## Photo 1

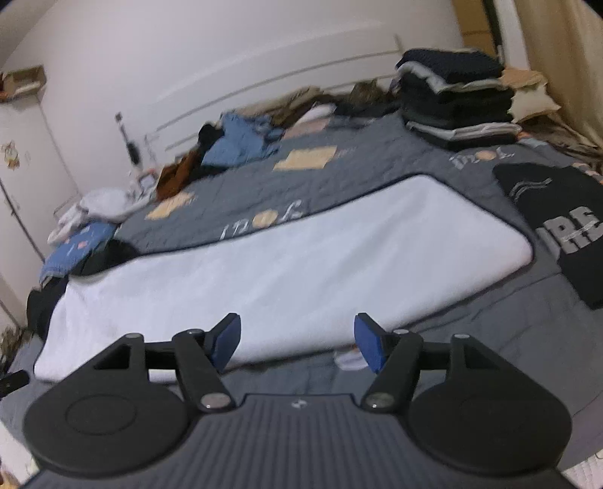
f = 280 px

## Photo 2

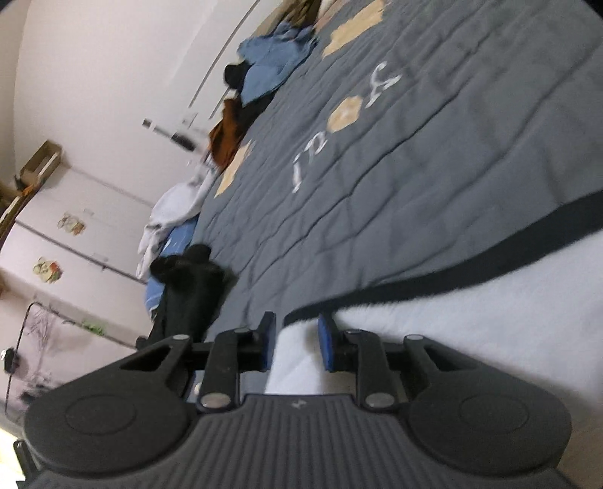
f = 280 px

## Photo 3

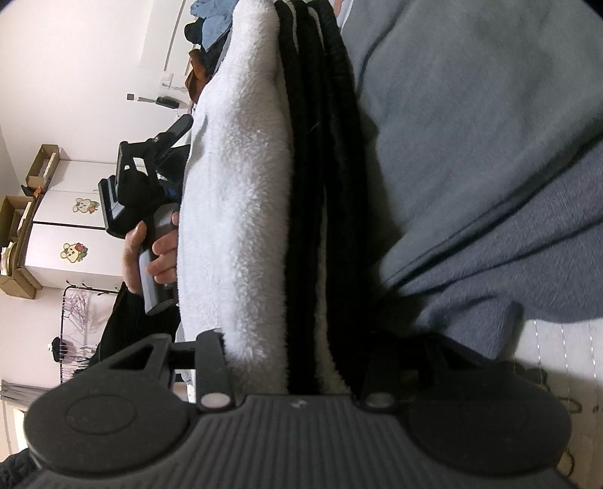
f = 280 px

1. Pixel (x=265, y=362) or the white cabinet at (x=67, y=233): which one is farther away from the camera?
white cabinet at (x=67, y=233)
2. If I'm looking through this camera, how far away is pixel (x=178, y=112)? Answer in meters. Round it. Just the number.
1.93
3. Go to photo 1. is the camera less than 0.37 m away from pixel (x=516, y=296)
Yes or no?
Yes.
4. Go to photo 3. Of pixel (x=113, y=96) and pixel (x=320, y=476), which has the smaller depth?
pixel (x=320, y=476)
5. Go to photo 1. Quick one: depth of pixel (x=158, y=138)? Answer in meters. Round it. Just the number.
1.70
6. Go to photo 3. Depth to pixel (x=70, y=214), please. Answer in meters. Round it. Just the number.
1.72
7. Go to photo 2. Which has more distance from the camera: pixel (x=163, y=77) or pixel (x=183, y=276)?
pixel (x=163, y=77)
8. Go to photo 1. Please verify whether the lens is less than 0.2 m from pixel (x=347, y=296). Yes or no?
No.
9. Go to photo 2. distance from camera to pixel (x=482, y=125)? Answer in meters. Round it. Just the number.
0.14
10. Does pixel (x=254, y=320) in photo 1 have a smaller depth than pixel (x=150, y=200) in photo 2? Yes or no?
Yes.
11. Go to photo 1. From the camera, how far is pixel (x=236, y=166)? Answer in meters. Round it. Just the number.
1.07
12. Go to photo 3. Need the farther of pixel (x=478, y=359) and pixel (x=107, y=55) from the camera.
pixel (x=107, y=55)
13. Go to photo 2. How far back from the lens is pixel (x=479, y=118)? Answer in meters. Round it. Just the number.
0.15
